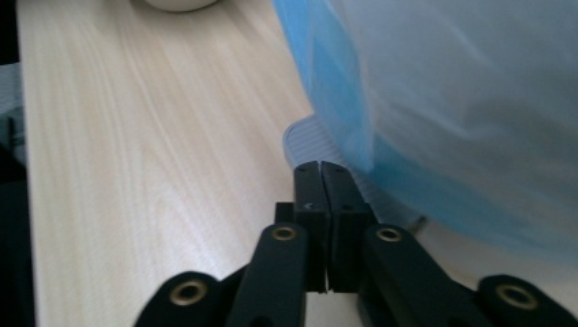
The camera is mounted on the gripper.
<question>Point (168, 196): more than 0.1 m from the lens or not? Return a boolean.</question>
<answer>True</answer>
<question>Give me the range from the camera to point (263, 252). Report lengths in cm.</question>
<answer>Roughly 6.1 cm.</answer>
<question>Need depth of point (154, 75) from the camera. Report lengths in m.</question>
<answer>Roughly 0.217 m.</answer>
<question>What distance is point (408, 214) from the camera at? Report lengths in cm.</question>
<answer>Roughly 13.5 cm.</answer>
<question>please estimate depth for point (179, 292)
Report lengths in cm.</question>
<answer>Roughly 5.5 cm.</answer>
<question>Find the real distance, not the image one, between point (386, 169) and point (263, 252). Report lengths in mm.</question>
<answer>Roughly 83 mm.</answer>
